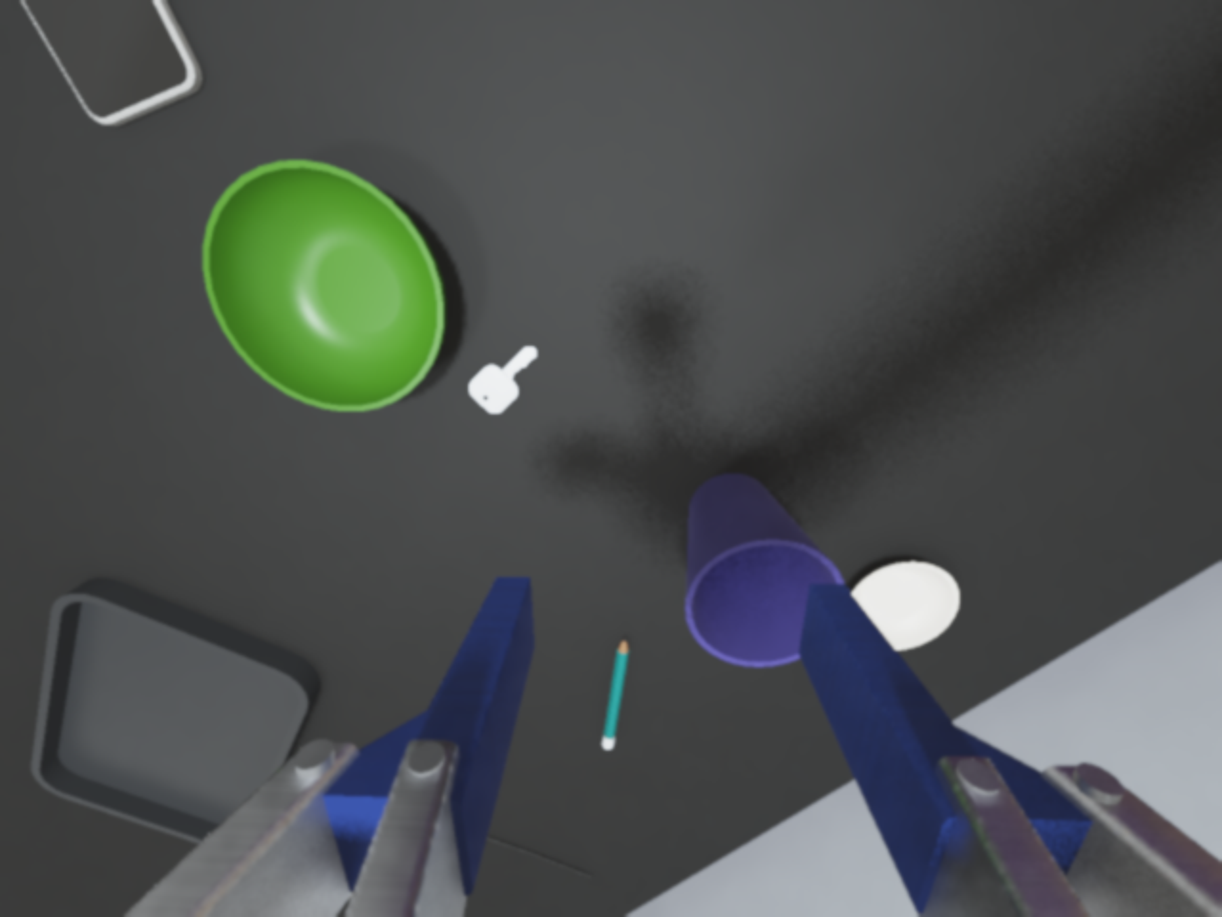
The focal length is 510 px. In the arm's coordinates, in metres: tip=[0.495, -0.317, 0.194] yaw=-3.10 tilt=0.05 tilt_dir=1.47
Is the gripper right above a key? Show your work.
Key: pixel (499, 383)
Spot straight below the gripper: (644, 372)
Gap right in the picture ~ -0.093 m
Gap up in the picture ~ -0.007 m
Picture right, in the arm's axes = (cos(yaw), sin(yaw)) = (cos(-3.10), sin(-3.10)) = (-0.999, -0.042)
Picture up, in the arm's axes = (-sin(yaw), cos(yaw)) = (0.042, -0.999)
Move = gap right * picture right + gap up * picture up = -0.093 * (-0.999, -0.042) + (-0.007) * (0.042, -0.999) = (0.093, 0.011) m
New position = tip + move = (0.495, -0.317) + (0.093, 0.011) = (0.588, -0.306) m
Length of the move = sqrt(0.093**2 + 0.011**2) = 0.094 m
Lined up (within 0.02 m)? 0.094 >= 0.02, so no
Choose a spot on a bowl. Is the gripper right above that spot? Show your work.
Bowl: pixel (323, 285)
Spot straight below the gripper: (644, 372)
Gap right in the picture ~ -0.195 m
Gap up in the picture ~ 0.052 m
Picture right, in the arm's axes = (cos(yaw), sin(yaw)) = (cos(-3.10), sin(-3.10)) = (-0.999, -0.042)
Picture up, in the arm's axes = (-sin(yaw), cos(yaw)) = (0.042, -0.999)
Move = gap right * picture right + gap up * picture up = -0.195 * (-0.999, -0.042) + 0.052 * (0.042, -0.999) = (0.197, -0.044) m
New position = tip + move = (0.495, -0.317) + (0.197, -0.044) = (0.692, -0.361) m
Length of the move = sqrt(0.197**2 + (-0.044)**2) = 0.202 m
Lined up (within 0.02 m)? 0.202 >= 0.02, so no
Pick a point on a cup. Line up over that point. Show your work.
Cup: pixel (749, 583)
Spot straight below the gripper: (644, 372)
Gap right in the picture ~ 0.071 m
Gap up in the picture ~ -0.129 m
Picture right, in the arm's axes = (cos(yaw), sin(yaw)) = (cos(-3.10), sin(-3.10)) = (-0.999, -0.042)
Picture up, in the arm's axes = (-sin(yaw), cos(yaw)) = (0.042, -0.999)
Move = gap right * picture right + gap up * picture up = 0.071 * (-0.999, -0.042) + (-0.129) * (0.042, -0.999) = (-0.076, 0.126) m
New position = tip + move = (0.495, -0.317) + (-0.076, 0.126) = (0.419, -0.191) m
Length of the move = sqrt((-0.076)**2 + 0.126**2) = 0.147 m
Lined up before moving (within 0.02 m)? 0.147 >= 0.02, so no
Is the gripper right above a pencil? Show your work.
Pencil: pixel (615, 694)
Spot straight below the gripper: (644, 372)
Gap right in the picture ~ -0.017 m
Gap up in the picture ~ -0.272 m
Picture right, in the arm's axes = (cos(yaw), sin(yaw)) = (cos(-3.10), sin(-3.10)) = (-0.999, -0.042)
Picture up, in the arm's axes = (-sin(yaw), cos(yaw)) = (0.042, -0.999)
Move = gap right * picture right + gap up * picture up = -0.017 * (-0.999, -0.042) + (-0.272) * (0.042, -0.999) = (0.006, 0.272) m
New position = tip + move = (0.495, -0.317) + (0.006, 0.272) = (0.501, -0.045) m
Length of the move = sqrt(0.006**2 + 0.272**2) = 0.272 m
Lined up (within 0.02 m)? 0.272 >= 0.02, so no
